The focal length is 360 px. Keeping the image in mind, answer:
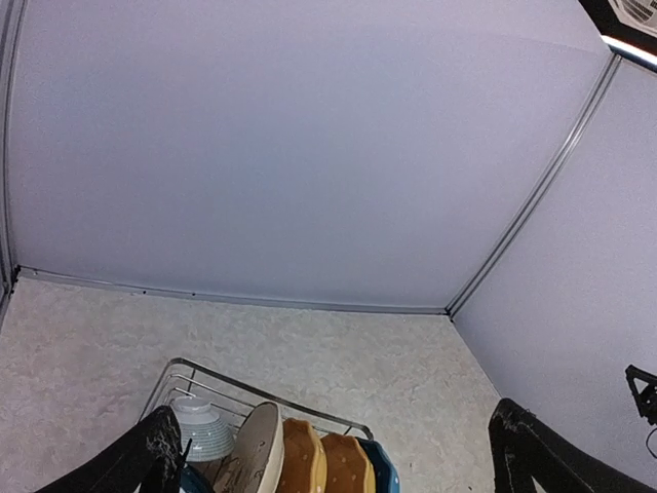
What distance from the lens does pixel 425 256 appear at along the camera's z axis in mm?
905

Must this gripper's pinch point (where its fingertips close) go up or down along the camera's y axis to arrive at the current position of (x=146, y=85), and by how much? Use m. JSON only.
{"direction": "up", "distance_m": 0.285}

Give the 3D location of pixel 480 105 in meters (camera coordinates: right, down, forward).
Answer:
(0.311, -0.292, 0.664)

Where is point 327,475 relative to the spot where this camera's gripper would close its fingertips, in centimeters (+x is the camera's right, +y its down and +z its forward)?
(-0.3, 18.9, 23.8)

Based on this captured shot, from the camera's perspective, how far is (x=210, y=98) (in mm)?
495

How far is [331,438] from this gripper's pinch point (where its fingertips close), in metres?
0.370

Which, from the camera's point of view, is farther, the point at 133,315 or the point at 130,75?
the point at 133,315

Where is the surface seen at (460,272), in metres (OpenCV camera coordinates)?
(0.383, 0.074, 1.016)

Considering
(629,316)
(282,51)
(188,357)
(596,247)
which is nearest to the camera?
(282,51)

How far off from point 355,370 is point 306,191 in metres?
0.375

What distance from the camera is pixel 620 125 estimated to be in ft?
2.280

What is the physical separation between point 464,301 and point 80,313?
103.3 centimetres

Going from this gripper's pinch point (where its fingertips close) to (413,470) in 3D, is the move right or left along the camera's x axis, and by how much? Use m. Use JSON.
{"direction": "right", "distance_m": 0.151}

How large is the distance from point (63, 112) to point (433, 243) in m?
0.834

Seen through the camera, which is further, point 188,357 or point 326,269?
point 326,269

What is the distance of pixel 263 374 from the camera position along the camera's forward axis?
0.618 metres

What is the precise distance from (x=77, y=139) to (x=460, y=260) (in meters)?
0.942

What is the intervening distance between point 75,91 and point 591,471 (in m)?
0.615

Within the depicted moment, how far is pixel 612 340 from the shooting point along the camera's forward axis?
66.8 centimetres

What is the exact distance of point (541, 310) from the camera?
2.827ft

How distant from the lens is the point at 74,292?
0.549 meters

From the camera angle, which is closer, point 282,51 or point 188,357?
point 282,51

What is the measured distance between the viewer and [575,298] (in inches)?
30.63

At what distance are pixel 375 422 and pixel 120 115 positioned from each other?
2.243 feet

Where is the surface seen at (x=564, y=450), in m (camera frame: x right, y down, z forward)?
(0.053, 0.046, 0.061)

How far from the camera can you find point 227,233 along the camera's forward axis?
0.662 metres

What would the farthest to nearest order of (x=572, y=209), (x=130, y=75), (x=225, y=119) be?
(x=572, y=209)
(x=225, y=119)
(x=130, y=75)
